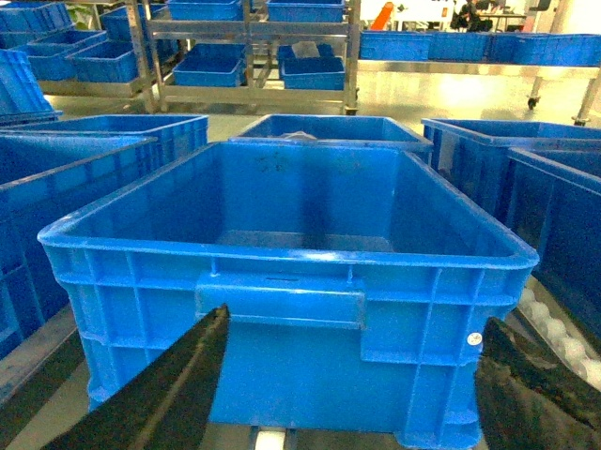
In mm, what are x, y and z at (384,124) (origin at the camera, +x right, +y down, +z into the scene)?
(212, -302, 1031)

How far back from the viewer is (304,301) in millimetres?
229

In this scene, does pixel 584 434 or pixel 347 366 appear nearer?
pixel 584 434

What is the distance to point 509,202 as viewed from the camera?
648 millimetres

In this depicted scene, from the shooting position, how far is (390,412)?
28.3cm

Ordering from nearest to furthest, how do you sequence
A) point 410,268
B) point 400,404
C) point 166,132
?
point 410,268, point 400,404, point 166,132

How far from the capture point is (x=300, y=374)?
26.9 cm

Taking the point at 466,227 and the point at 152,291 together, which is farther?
the point at 466,227

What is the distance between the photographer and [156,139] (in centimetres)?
65.6

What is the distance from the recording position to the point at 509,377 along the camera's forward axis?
82 mm

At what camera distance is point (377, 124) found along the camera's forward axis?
3.452ft

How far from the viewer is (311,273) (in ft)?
0.760

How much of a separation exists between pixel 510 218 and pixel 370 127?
0.529m

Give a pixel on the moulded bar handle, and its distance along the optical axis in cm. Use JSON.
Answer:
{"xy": [280, 302], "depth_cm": 22.9}

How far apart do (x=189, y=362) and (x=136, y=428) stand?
1.7 cm

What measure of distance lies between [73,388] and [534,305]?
0.544m

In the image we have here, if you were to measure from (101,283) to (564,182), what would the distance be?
53.5 cm

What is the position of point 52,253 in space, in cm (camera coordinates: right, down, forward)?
(-16.4, 1.3, 24.1)
